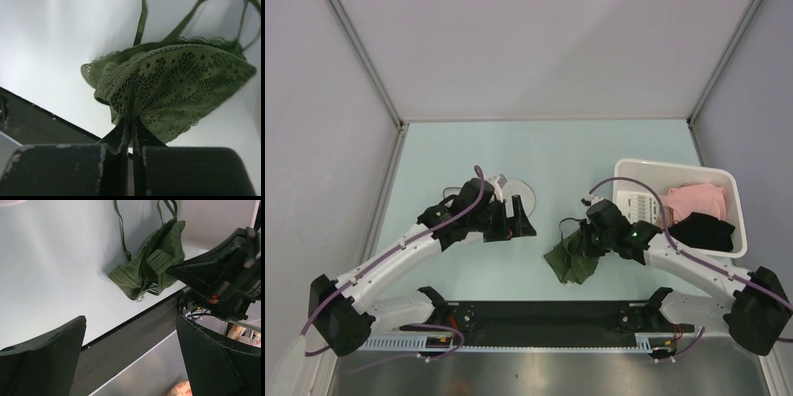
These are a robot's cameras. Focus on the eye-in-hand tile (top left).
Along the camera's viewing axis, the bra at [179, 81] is 14.4 centimetres out.
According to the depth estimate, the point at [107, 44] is 22.4 centimetres from the camera.
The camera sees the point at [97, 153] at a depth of 3.4 centimetres.
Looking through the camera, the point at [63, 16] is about 23.5 centimetres away.
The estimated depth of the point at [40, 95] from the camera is 30.8 centimetres.
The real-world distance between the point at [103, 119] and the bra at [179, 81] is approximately 16.2 centimetres.
